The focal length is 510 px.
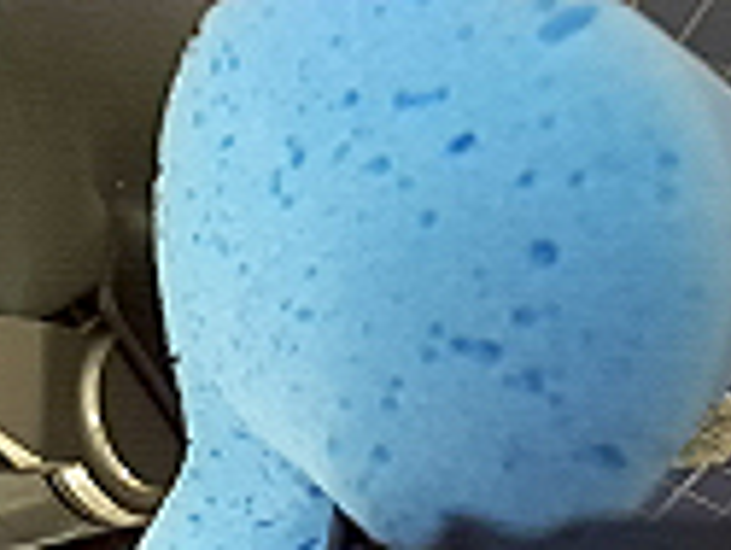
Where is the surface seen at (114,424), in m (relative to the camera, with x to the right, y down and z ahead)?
(-0.135, 0.081, 0.260)

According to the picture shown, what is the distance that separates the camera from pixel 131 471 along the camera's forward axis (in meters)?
0.259

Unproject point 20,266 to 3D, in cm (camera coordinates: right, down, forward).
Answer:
(-27.0, -0.7, 36.9)

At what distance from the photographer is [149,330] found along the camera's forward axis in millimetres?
286

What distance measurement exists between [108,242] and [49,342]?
107mm

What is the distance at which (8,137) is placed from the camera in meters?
0.345

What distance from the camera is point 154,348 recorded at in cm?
28.5

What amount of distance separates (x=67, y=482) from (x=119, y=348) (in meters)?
0.075

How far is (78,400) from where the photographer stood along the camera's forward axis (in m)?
0.255

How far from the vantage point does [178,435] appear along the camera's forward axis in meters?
0.284

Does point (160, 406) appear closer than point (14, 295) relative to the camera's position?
Yes

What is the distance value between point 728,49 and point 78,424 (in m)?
0.573

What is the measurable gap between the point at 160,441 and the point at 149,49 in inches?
8.65

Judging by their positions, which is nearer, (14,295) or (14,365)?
(14,365)

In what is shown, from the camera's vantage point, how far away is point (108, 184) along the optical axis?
0.325 metres

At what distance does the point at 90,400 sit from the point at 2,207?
0.673 feet

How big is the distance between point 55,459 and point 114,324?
78 mm

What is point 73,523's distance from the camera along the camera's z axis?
0.263 meters

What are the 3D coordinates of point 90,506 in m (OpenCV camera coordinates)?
(-0.147, 0.124, 0.255)

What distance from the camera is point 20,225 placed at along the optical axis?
0.360 metres
